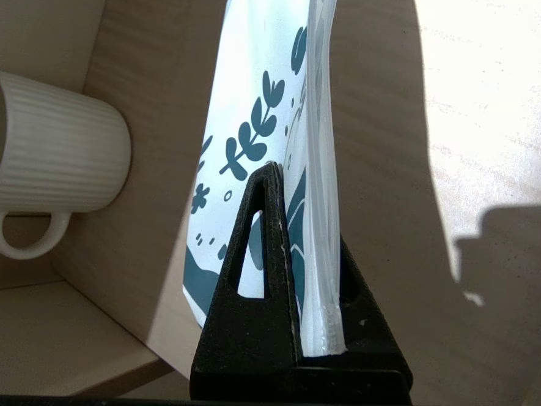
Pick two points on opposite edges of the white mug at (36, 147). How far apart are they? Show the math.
Actual span: about 12.3 cm
Opposite edges: (5, 256), (55, 86)
Apparent span = sqrt((55 - 5)^2 + (256 - 86)^2) = 177 px
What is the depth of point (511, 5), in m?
0.18
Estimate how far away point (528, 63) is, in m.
0.17
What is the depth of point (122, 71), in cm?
31.7
